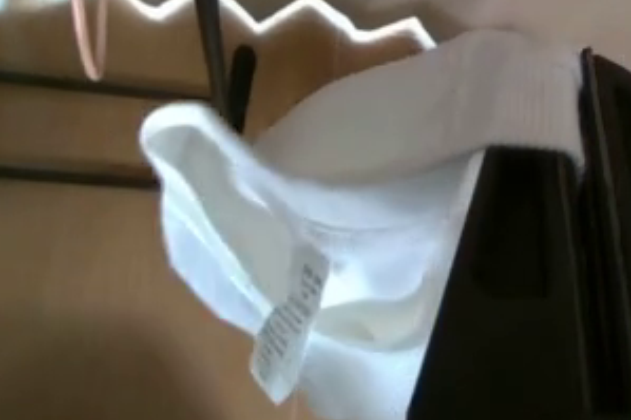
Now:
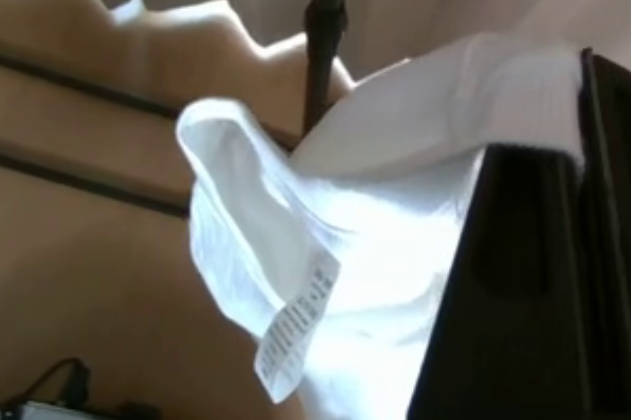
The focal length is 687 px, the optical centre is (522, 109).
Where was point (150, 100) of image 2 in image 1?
[37, 73]
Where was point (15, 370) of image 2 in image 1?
out of view
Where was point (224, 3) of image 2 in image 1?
out of view
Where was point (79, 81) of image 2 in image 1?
out of view
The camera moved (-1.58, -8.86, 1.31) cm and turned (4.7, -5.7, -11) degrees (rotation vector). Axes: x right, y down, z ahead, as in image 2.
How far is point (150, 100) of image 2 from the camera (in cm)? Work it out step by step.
Match in image 1: (37, 73)
Lens distortion: too large to triangulate
Estimated depth ≈ 125.0 cm
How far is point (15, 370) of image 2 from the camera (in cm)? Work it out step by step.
Match in image 1: out of view, so can't triangulate
Estimated depth ≈ 106.9 cm
